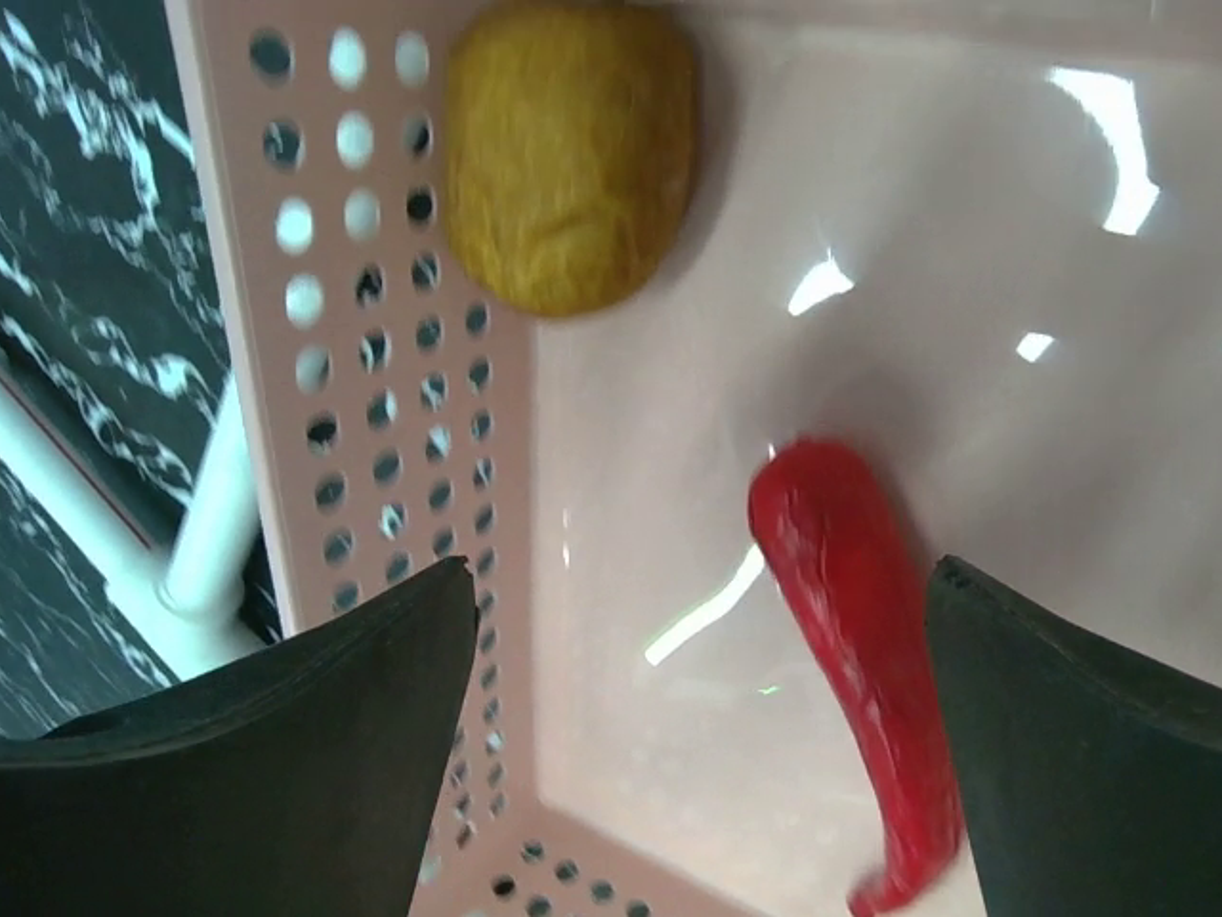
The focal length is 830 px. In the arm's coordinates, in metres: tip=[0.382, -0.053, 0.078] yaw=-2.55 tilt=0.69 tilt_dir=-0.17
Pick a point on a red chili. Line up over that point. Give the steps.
Red chili: at (823, 520)
Spot straight below the gripper: (780, 499)
Error right in the picture ~ 0.010 m
Error up in the picture ~ -0.003 m
Picture right, in the arm's axes = (cos(yaw), sin(yaw)) = (cos(-2.55), sin(-2.55)) = (-0.830, -0.558)
Picture up, in the arm's axes = (-sin(yaw), cos(yaw)) = (0.558, -0.830)
Move = error right * picture right + error up * picture up = 0.010 * (-0.830, -0.558) + (-0.003) * (0.558, -0.830) = (-0.010, -0.003) m
New position = tip + move = (0.382, -0.053) + (-0.010, -0.003) = (0.372, -0.056) m
Length of the move = sqrt((-0.010)**2 + (-0.003)**2) = 0.010 m
Already lined up (within 0.02 m)? 0.010 < 0.02, so yes
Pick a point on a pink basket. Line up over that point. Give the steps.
Pink basket: at (1093, 258)
Spot straight below the gripper: (780, 499)
Error right in the picture ~ 0.050 m
Error up in the picture ~ 0.051 m
Picture right, in the arm's axes = (cos(yaw), sin(yaw)) = (cos(-2.55), sin(-2.55)) = (-0.830, -0.558)
Picture up, in the arm's axes = (-sin(yaw), cos(yaw)) = (0.558, -0.830)
Move = error right * picture right + error up * picture up = 0.050 * (-0.830, -0.558) + 0.051 * (0.558, -0.830) = (-0.013, -0.070) m
New position = tip + move = (0.382, -0.053) + (-0.013, -0.070) = (0.369, -0.123) m
Length of the move = sqrt((-0.013)**2 + (-0.070)**2) = 0.071 m
Already lined up (within 0.02 m)? 0.071 >= 0.02, so no
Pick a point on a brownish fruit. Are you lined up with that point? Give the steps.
Brownish fruit: at (569, 77)
Spot straight below the gripper: (780, 499)
Error right in the picture ~ -0.039 m
Error up in the picture ~ 0.082 m
Picture right, in the arm's axes = (cos(yaw), sin(yaw)) = (cos(-2.55), sin(-2.55)) = (-0.830, -0.558)
Picture up, in the arm's axes = (-sin(yaw), cos(yaw)) = (0.558, -0.830)
Move = error right * picture right + error up * picture up = -0.039 * (-0.830, -0.558) + 0.082 * (0.558, -0.830) = (0.078, -0.046) m
New position = tip + move = (0.382, -0.053) + (0.078, -0.046) = (0.460, -0.099) m
Length of the move = sqrt(0.078**2 + (-0.046)**2) = 0.091 m
Lined up (within 0.02 m)? 0.091 >= 0.02, so no
